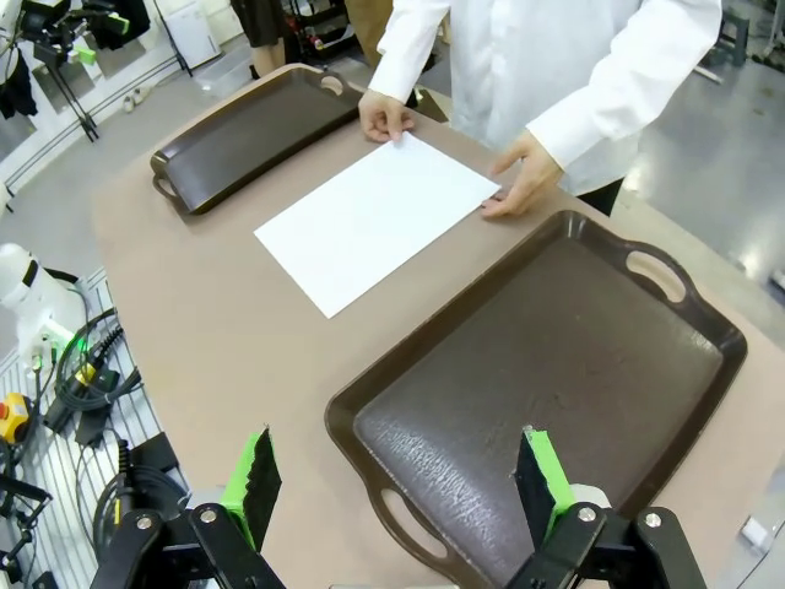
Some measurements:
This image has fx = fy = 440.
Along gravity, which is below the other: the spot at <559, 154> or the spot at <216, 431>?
the spot at <216, 431>
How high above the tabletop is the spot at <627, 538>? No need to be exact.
around 314 millimetres
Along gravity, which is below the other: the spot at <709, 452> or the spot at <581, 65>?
the spot at <709, 452>
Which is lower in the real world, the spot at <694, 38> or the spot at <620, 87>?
the spot at <620, 87>
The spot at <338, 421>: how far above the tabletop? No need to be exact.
around 19 millimetres
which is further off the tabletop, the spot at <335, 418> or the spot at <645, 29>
the spot at <645, 29>
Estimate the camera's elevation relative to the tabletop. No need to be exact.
around 420 millimetres
